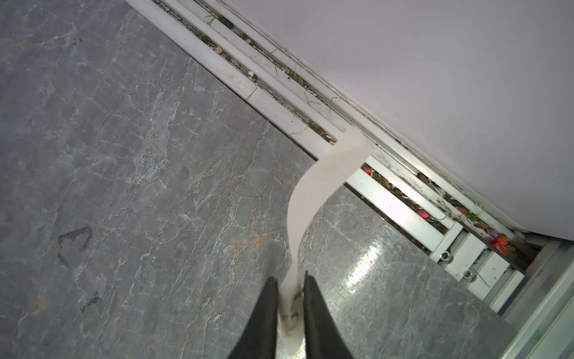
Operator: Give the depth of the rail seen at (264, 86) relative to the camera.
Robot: 23.2 cm
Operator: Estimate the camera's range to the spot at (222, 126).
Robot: 21.7 cm
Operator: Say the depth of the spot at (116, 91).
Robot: 22.6 cm
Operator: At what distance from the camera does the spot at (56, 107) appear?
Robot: 23.0 cm
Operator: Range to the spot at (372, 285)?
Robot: 20.4 cm
